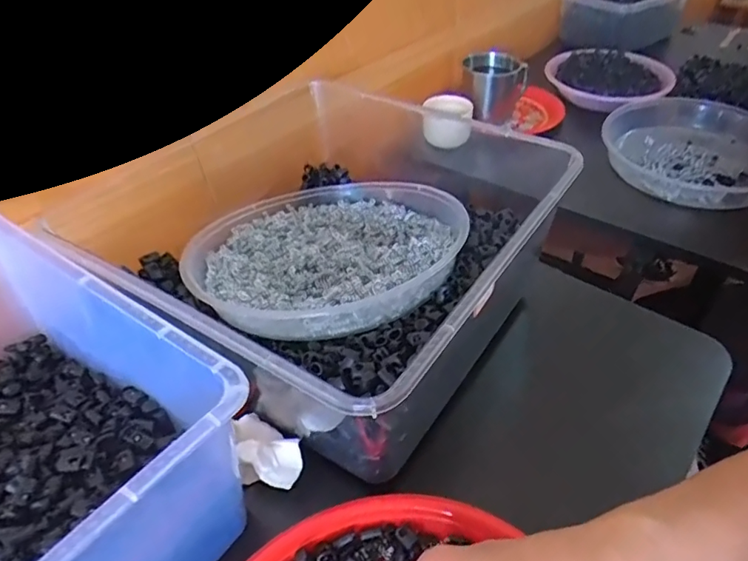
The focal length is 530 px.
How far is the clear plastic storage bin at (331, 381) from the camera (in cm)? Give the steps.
Edges: (47, 214), (404, 464)
True size ≈ 35.3 cm
Size in the image = √((404 − 47)² + (464 − 214)²) = 436 px
Depth = focal length × true size / size in the image = 530 × 35.3 / 436 = 42.9 cm
